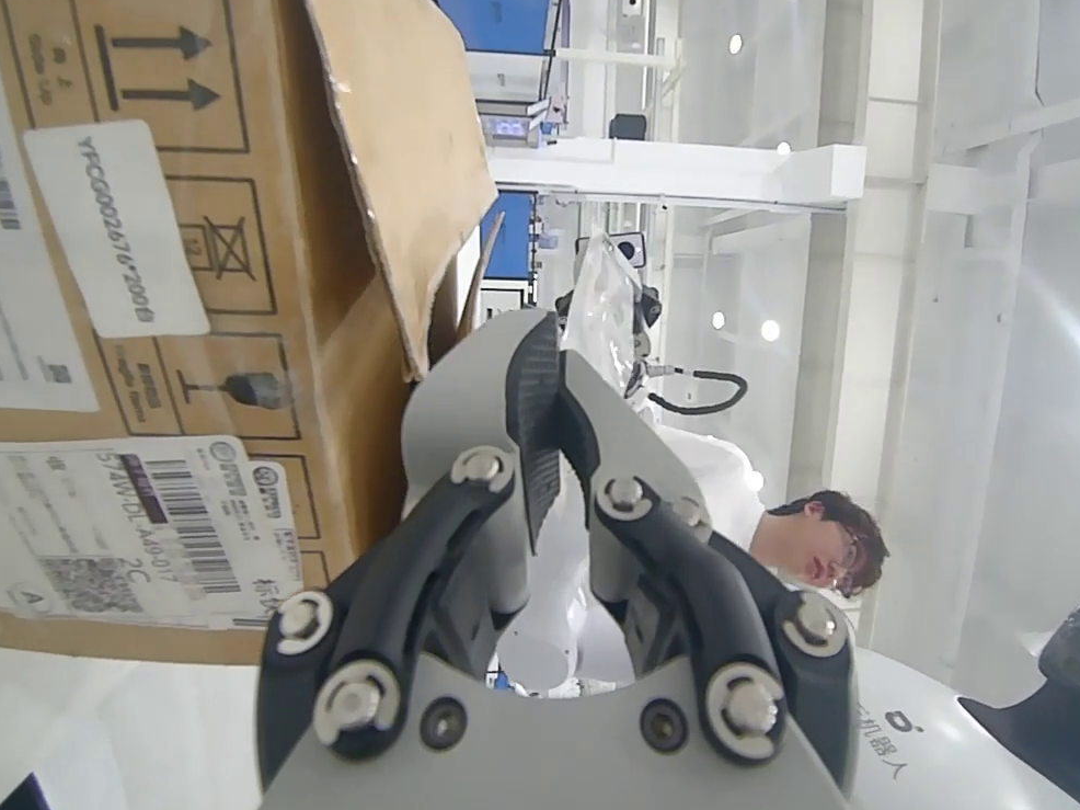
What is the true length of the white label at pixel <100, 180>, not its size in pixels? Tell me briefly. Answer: It's 49mm long.
